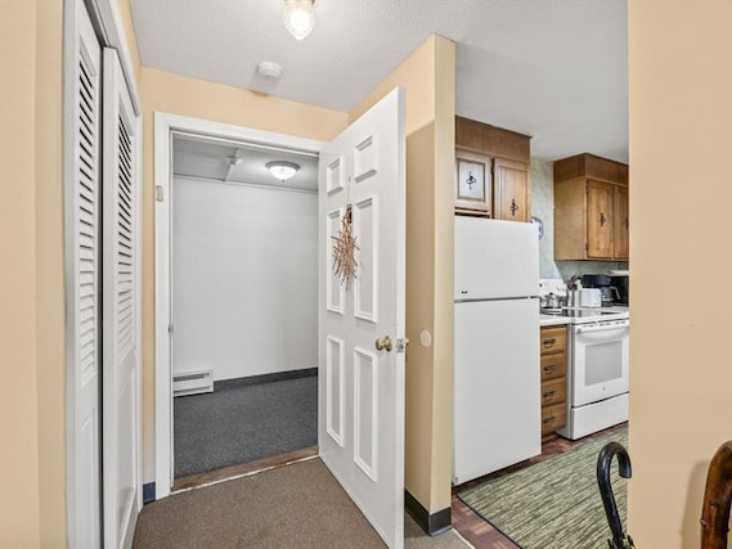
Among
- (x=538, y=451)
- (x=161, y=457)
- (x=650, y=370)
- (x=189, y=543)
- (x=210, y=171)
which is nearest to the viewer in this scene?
(x=650, y=370)

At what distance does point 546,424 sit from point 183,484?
2335 mm

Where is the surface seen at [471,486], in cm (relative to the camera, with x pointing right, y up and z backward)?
(60, -120, -201)

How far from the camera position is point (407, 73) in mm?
1808

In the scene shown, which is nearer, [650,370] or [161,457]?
[650,370]

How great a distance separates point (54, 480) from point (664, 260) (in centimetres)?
123

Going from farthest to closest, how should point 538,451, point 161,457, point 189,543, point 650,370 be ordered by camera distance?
point 538,451 → point 161,457 → point 189,543 → point 650,370

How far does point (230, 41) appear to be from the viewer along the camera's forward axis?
167 centimetres

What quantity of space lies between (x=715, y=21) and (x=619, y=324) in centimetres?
270

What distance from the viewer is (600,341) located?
2693 millimetres

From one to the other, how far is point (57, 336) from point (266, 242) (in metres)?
3.37

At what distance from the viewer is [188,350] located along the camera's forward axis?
3571 millimetres

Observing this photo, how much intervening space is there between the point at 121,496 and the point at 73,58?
141cm

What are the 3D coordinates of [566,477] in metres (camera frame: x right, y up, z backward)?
(1.16, -1.18, -2.06)

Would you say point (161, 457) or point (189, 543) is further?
point (161, 457)

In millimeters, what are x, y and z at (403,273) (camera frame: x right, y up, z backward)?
(154, 6, -1467)

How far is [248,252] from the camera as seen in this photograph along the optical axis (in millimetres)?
3888

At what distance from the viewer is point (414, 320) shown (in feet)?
5.82

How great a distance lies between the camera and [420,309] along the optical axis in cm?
174

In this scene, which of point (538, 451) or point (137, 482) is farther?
point (538, 451)

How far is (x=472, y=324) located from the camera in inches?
77.7

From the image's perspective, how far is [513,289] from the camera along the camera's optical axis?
2130 millimetres

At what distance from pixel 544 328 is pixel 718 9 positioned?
2.12m
